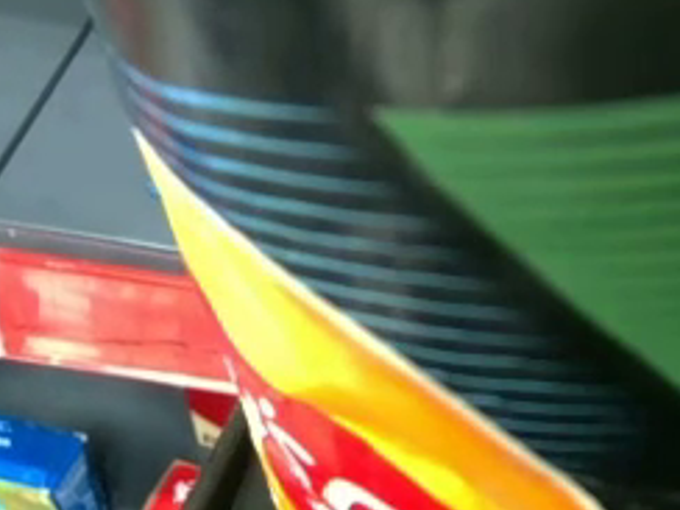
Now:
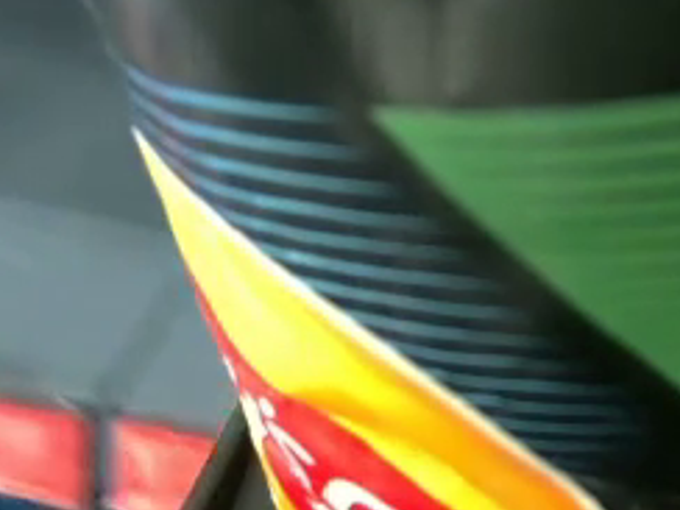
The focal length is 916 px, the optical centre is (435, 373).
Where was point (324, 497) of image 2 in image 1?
on the gripper
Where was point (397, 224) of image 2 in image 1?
on the gripper
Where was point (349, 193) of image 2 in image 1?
on the gripper
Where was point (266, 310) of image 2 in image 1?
on the gripper
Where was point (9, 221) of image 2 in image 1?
out of view
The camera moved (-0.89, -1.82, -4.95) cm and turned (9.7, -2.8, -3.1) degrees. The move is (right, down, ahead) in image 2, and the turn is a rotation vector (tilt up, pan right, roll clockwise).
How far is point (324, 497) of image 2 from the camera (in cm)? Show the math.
In image 1: it moves with the camera, so can't triangulate
Estimated depth ≈ 6.5 cm
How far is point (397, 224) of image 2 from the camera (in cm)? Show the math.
In image 1: it moves with the camera, so can't triangulate
Estimated depth ≈ 4.4 cm
